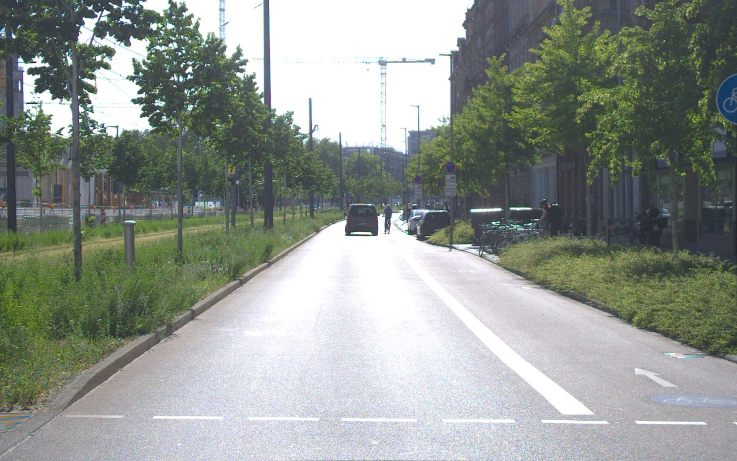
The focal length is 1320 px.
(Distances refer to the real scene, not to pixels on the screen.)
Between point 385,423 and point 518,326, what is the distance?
8718 millimetres

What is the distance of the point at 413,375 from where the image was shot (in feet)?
40.1

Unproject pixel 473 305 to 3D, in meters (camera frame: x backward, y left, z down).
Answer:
(-21.94, -1.79, 1.32)

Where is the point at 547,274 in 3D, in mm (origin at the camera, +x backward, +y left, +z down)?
(-28598, -3946, 1047)

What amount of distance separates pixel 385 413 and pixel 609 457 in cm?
218

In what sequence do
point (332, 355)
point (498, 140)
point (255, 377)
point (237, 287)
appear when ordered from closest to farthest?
point (255, 377) < point (332, 355) < point (237, 287) < point (498, 140)

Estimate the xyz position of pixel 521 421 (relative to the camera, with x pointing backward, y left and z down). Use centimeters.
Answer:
(-978, -115, 145)

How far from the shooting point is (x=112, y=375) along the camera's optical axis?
1143 cm

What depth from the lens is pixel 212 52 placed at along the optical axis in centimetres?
2588

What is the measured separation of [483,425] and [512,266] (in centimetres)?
2617

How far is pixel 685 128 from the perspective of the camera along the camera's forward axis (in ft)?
84.3

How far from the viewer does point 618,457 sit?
8327 mm

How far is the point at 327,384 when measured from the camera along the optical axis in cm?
1154

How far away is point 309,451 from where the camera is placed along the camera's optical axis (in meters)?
8.33

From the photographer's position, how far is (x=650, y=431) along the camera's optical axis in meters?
9.41

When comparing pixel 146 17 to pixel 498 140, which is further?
pixel 498 140

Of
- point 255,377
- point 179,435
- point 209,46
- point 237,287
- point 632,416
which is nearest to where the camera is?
point 179,435

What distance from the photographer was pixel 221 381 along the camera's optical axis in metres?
11.6

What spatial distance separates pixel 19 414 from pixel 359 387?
302 cm

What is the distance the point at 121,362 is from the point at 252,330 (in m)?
4.46

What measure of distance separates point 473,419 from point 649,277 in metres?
13.0

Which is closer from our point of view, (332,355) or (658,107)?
(332,355)
